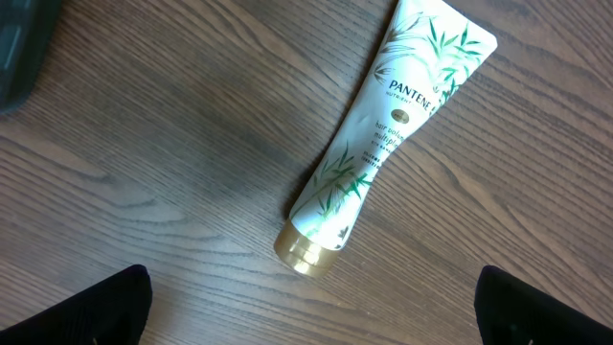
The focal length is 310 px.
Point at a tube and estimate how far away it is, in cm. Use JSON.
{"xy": [435, 48], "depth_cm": 20.3}
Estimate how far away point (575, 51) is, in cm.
23.9
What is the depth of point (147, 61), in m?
0.222
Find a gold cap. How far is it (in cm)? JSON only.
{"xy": [311, 259], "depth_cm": 22.3}
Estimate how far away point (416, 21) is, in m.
0.206
